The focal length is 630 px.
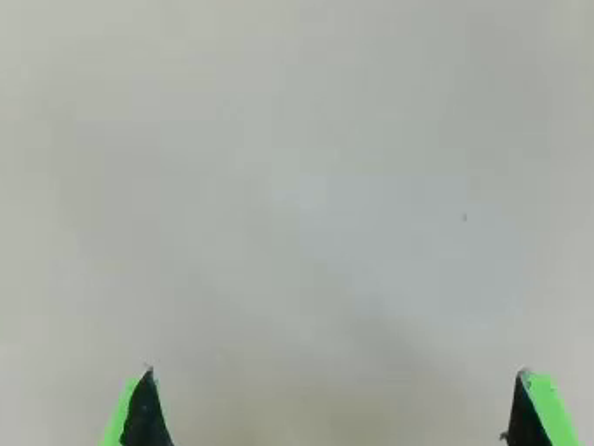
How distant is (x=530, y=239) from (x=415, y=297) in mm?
59

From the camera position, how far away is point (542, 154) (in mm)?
272

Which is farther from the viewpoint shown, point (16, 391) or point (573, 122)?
point (573, 122)

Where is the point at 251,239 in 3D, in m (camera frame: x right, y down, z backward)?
(-0.018, 0.007, -0.254)

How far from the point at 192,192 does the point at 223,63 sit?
0.057 meters

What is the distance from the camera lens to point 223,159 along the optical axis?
25.8 centimetres

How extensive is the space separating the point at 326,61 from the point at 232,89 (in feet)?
0.140

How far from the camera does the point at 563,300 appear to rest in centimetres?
26.3

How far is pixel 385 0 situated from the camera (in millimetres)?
275

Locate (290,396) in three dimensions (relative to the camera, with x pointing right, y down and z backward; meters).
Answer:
(-0.003, 0.069, -0.247)

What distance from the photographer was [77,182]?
251 millimetres

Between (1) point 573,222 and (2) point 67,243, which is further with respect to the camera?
(1) point 573,222

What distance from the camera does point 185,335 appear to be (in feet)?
0.809

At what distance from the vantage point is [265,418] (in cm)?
24.5

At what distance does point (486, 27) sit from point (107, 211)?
189mm

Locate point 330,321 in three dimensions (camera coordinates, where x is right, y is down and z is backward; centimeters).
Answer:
(1.3, 4.0, -25.3)

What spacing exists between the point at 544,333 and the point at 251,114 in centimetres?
15.8

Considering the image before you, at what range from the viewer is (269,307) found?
0.824 feet

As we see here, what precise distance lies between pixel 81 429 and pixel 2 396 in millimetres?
36

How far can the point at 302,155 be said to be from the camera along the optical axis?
0.261 m
